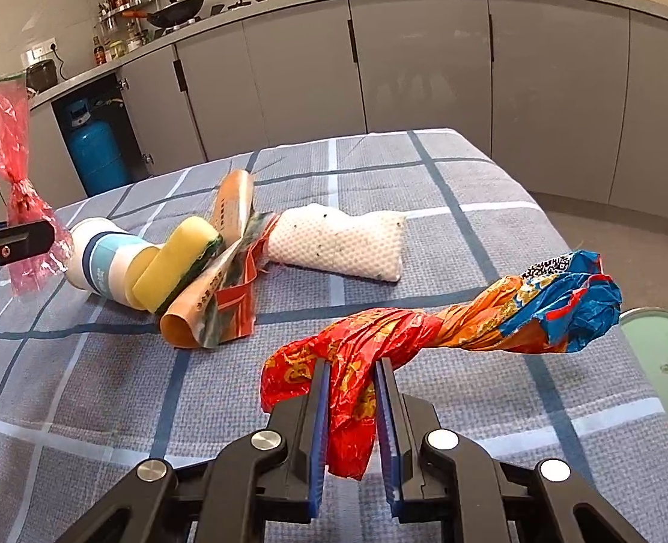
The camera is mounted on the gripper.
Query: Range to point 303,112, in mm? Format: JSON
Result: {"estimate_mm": 1267}
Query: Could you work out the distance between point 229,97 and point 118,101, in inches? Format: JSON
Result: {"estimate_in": 32}
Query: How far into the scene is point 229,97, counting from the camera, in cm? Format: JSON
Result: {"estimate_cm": 134}
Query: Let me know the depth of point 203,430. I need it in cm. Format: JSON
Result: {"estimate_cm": 18}
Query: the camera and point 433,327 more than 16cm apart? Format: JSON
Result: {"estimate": false}
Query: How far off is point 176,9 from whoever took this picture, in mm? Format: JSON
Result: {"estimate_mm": 1343}
